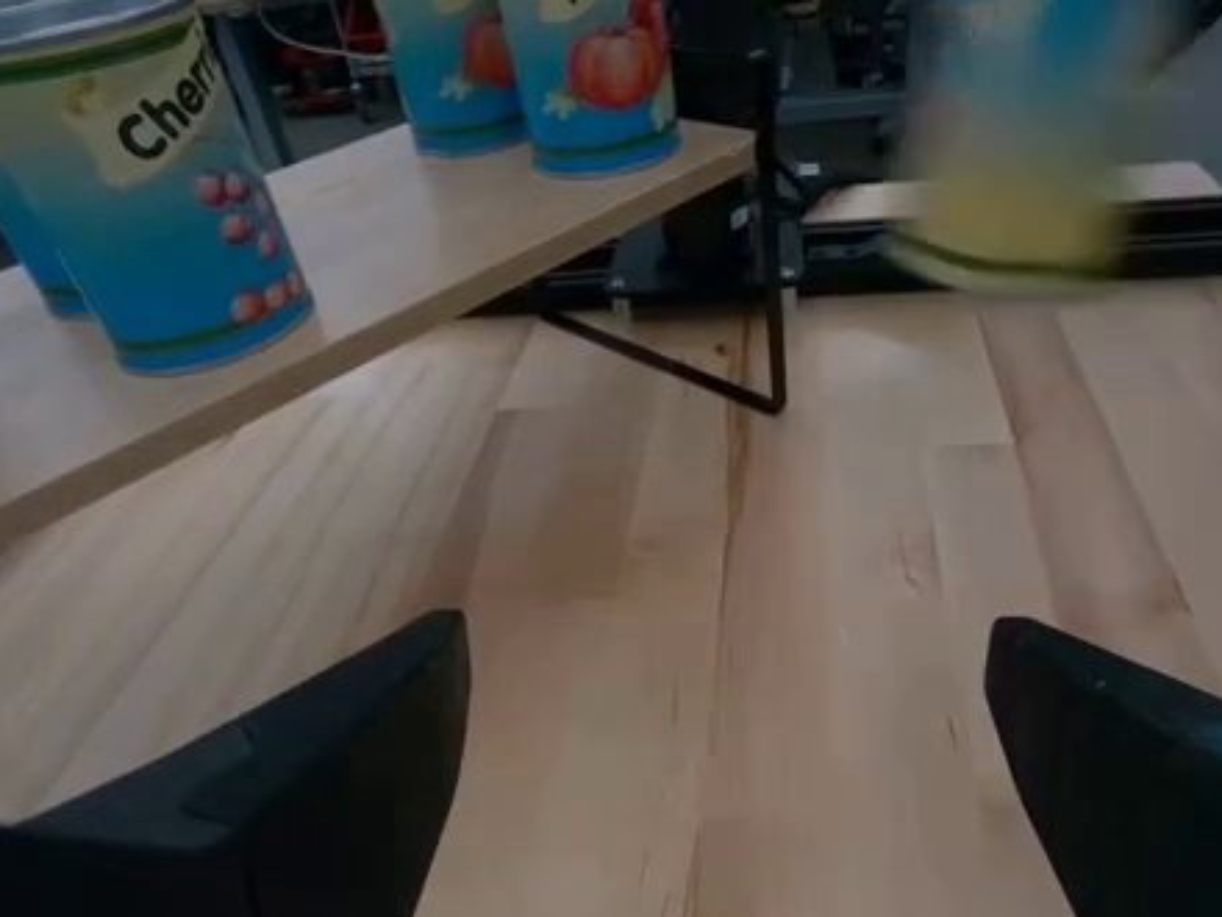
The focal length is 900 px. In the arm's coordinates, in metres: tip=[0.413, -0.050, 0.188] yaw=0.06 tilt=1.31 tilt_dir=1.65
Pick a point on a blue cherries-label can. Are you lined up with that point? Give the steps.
Blue cherries-label can: pixel (95, 81)
Where the gripper would land if lowered straight down: below the picture
Error right in the picture ~ -0.158 m
Error up in the picture ~ 0.182 m
Picture right, in the arm's axes = (cos(yaw), sin(yaw)) = (cos(0.06), sin(0.06)) = (0.998, 0.060)
Picture up, in the arm's axes = (-sin(yaw), cos(yaw)) = (-0.060, 0.998)
Move = error right * picture right + error up * picture up = -0.158 * (0.998, 0.060) + 0.182 * (-0.060, 0.998) = (-0.169, 0.172) m
Goal = tip + move = (0.413, -0.050) + (-0.169, 0.172) = (0.244, 0.122) m
Length of the move = sqrt((-0.169)**2 + 0.172**2) = 0.241 m
Lined up (within 0.02 m)? 0.241 >= 0.02, so no
